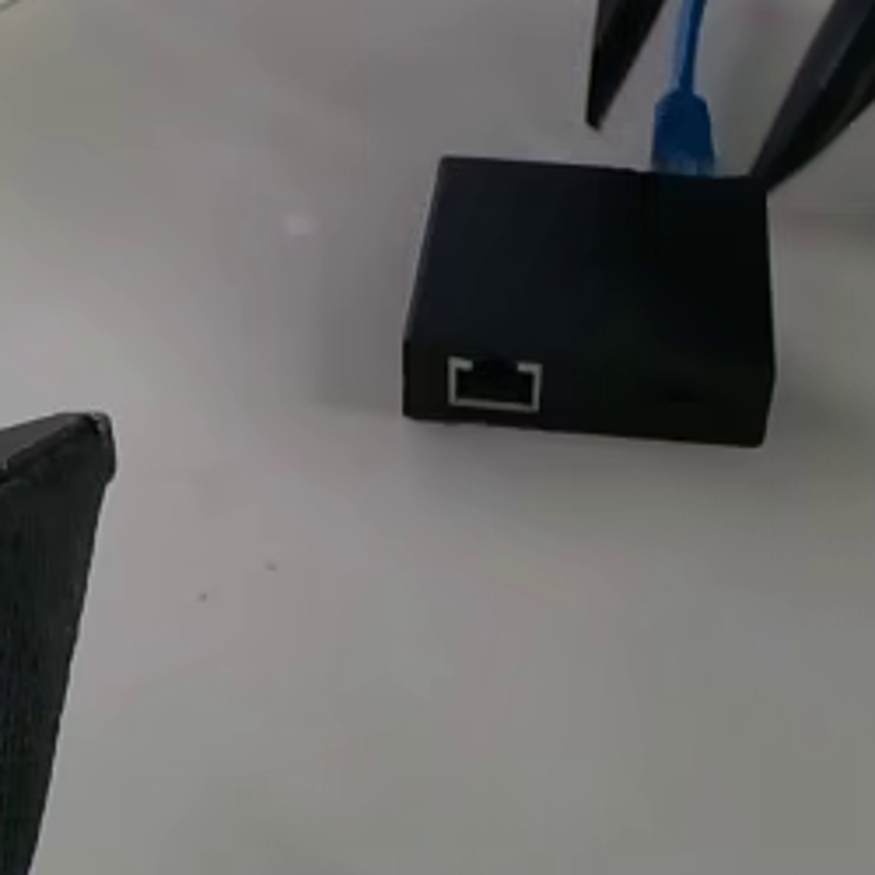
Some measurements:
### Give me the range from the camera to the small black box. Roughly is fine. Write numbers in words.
One hundred ninety-five millimetres.

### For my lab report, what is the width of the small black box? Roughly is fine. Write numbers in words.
Fifty millimetres.

